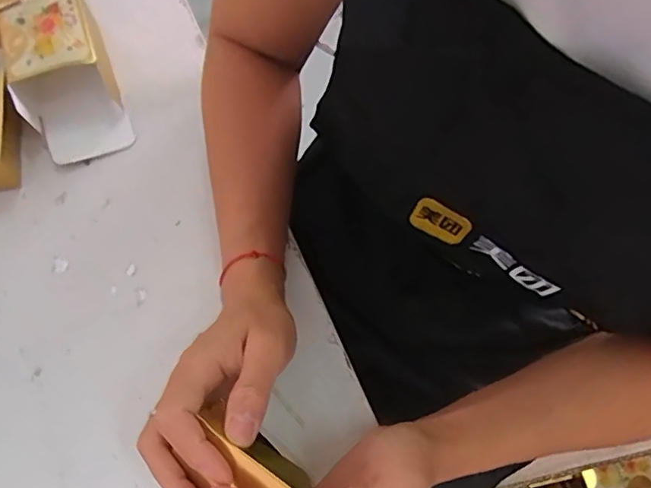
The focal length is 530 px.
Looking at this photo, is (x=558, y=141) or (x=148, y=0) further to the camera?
(x=148, y=0)

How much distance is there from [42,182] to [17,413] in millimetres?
189

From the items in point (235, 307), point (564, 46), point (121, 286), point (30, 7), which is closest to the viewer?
point (564, 46)

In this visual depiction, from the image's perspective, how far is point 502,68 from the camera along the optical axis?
245 millimetres

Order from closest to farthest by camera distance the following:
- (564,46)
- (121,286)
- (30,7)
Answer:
(564,46) → (121,286) → (30,7)

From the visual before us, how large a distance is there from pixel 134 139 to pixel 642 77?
359 millimetres

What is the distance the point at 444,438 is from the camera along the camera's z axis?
29.8 cm

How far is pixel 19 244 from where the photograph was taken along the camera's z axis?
402mm

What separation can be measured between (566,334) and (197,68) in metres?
0.385

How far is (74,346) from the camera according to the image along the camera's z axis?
1.203 feet

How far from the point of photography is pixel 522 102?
25.1cm

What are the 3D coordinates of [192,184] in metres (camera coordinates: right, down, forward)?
(-0.108, -0.045, 0.425)

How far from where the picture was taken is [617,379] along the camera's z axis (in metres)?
0.353

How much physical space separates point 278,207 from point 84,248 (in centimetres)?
16.2

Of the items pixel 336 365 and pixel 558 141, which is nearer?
pixel 558 141

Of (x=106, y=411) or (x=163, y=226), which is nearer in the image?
(x=106, y=411)

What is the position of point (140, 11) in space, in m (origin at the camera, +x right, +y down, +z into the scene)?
(-0.174, -0.210, 0.510)

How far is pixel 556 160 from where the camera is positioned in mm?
259

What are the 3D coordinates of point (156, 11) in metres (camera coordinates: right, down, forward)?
(-0.159, -0.209, 0.509)

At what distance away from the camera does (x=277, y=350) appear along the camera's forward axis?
0.284m

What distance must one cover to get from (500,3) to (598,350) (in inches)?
9.66

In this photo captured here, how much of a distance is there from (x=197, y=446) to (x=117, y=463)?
5.56 inches

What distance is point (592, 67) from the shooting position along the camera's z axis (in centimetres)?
22.5
